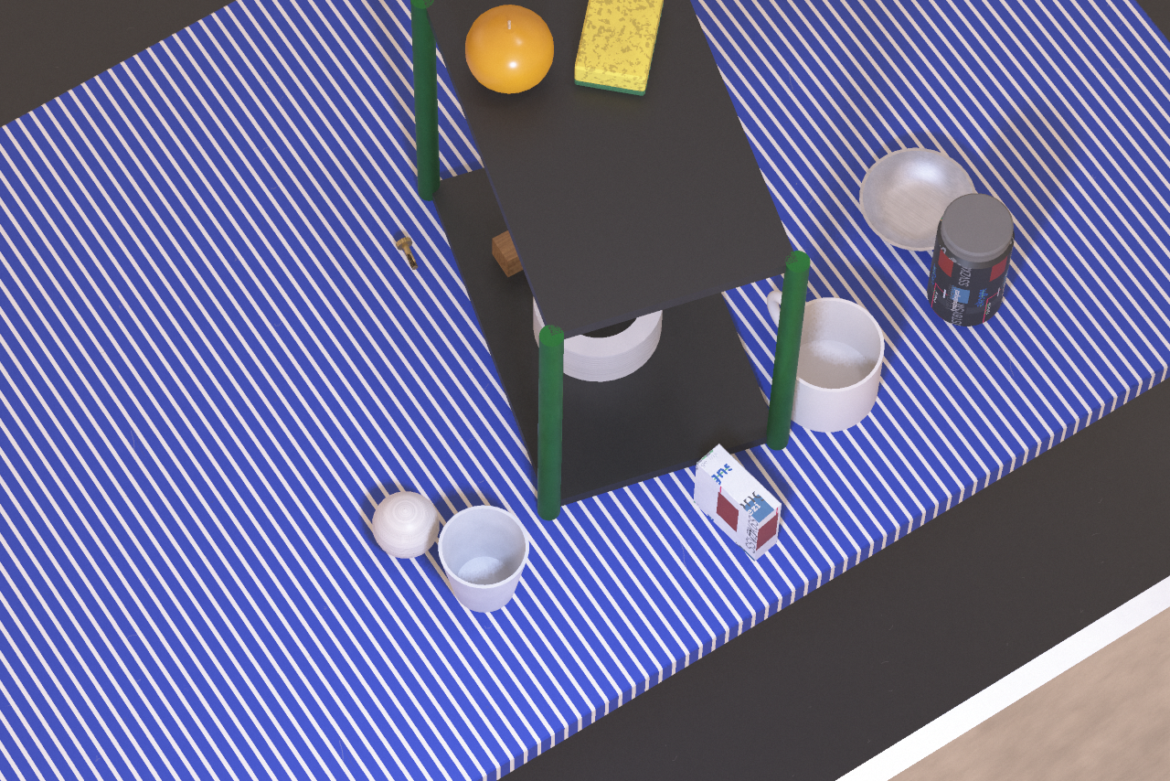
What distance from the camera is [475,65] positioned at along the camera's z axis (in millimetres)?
3687

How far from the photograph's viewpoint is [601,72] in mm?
3705

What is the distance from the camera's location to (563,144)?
370.5 cm

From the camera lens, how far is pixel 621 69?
12.156ft

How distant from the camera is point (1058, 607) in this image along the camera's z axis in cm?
478.8

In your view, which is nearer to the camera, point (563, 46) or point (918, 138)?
point (563, 46)

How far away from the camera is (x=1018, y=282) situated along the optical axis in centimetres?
402.5

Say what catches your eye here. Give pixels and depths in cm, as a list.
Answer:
- bolt [405, 247]: 402.1 cm
- bowl [911, 196]: 405.7 cm

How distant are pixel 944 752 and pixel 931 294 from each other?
70.8 cm

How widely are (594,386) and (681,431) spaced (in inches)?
3.37

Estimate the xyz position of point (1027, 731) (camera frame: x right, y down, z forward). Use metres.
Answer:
(0.333, 0.256, 3.458)

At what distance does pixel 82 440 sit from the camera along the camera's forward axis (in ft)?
12.940

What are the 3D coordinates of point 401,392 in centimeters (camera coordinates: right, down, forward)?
(-15.8, 0.2, 396.9)

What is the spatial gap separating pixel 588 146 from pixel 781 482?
39.5 cm

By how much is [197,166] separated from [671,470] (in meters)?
0.511

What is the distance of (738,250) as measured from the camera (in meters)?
3.665

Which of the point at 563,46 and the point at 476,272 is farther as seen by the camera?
the point at 476,272

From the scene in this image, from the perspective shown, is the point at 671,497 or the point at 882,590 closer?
the point at 671,497
